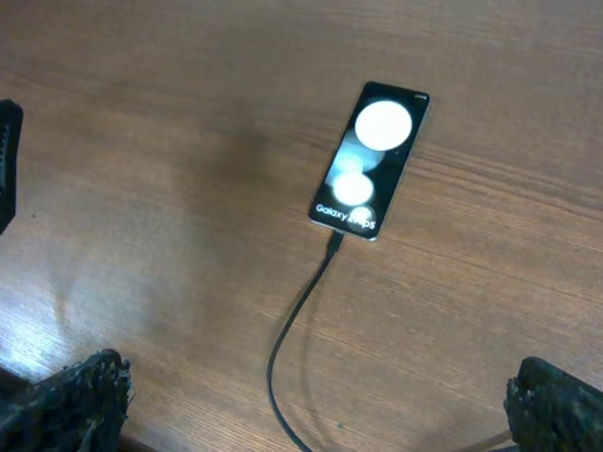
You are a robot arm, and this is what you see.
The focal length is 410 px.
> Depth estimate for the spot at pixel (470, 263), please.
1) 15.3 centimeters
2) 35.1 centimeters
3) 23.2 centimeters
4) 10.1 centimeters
2
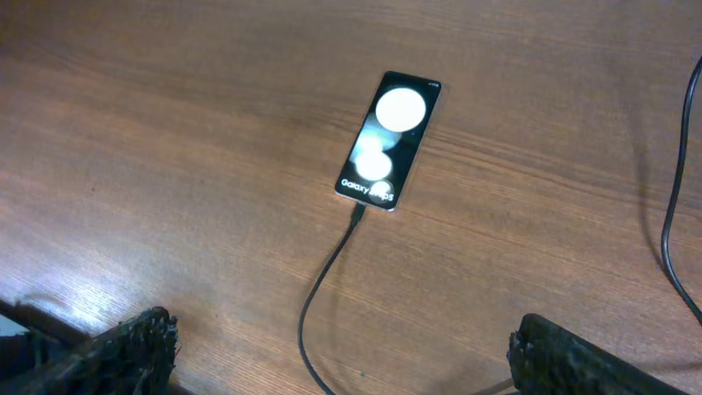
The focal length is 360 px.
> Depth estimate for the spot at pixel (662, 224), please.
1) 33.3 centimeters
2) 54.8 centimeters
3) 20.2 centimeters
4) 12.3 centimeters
1
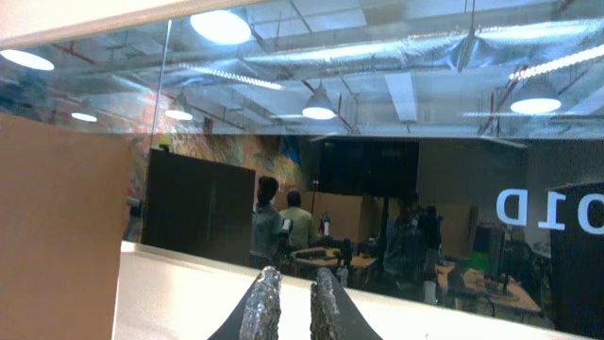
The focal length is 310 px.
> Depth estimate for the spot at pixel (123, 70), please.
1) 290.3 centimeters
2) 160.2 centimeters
2
